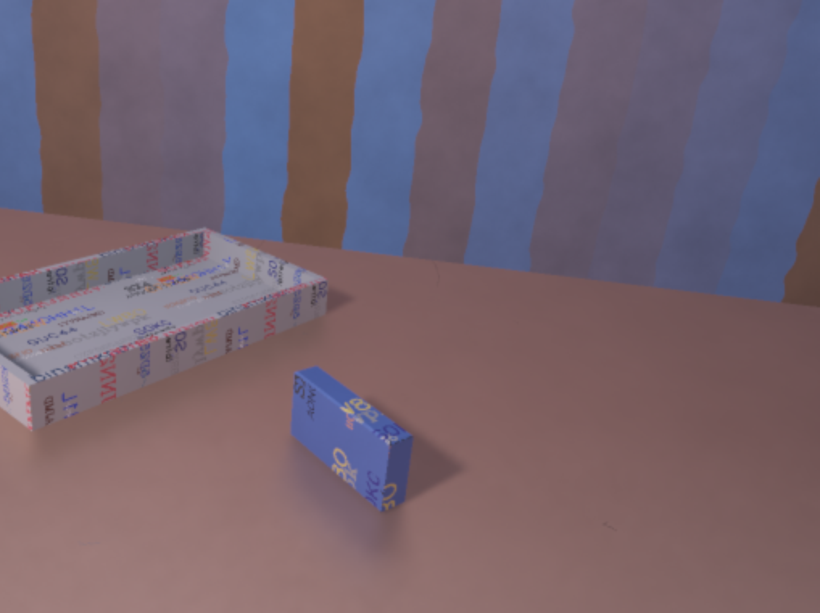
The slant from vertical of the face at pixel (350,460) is 0°.
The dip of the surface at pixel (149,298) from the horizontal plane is 0°.
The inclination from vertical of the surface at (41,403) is 0°.
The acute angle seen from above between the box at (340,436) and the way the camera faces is 44°.
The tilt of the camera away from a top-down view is 66°.
